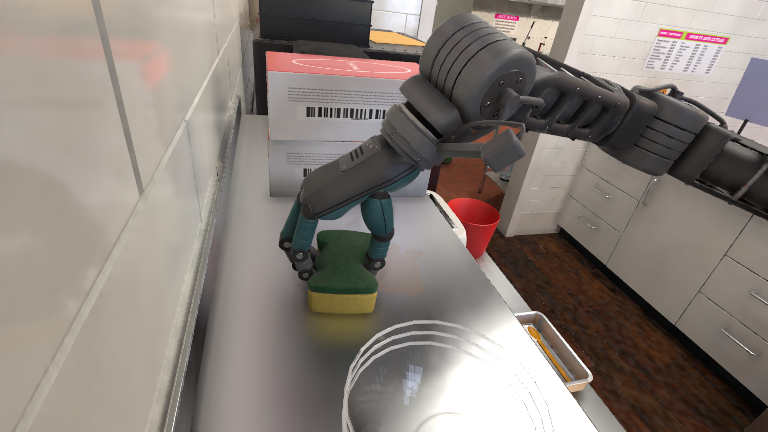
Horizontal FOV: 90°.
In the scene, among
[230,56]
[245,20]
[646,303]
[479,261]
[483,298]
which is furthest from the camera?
[646,303]

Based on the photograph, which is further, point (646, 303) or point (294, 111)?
point (646, 303)

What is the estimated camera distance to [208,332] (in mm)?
325

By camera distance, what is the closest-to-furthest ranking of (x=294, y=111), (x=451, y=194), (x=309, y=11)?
1. (x=294, y=111)
2. (x=309, y=11)
3. (x=451, y=194)

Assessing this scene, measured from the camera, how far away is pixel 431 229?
50.8cm

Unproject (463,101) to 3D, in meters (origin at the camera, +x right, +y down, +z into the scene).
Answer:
(0.060, -0.086, 0.288)

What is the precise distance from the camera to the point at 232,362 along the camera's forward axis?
0.30 meters

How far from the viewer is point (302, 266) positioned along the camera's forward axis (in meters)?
0.35

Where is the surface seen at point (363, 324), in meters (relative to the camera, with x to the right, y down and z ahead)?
(-0.019, 0.100, 0.353)

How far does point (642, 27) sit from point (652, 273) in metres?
1.51

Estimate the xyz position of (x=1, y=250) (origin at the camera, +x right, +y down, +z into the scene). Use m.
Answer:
(-0.096, 0.009, 0.096)

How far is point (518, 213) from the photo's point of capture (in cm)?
290.5

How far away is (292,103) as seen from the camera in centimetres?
46.6

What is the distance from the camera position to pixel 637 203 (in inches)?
93.92

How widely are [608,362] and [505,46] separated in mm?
2265

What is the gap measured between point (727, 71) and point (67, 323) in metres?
3.78

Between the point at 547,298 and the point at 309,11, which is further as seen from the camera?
the point at 547,298

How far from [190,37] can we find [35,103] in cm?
27.1

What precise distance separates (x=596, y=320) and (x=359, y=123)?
92.60 inches

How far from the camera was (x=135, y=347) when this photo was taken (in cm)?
18.3

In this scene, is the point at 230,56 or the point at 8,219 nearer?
the point at 8,219

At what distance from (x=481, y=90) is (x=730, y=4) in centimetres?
328.2

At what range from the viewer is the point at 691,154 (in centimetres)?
49.7
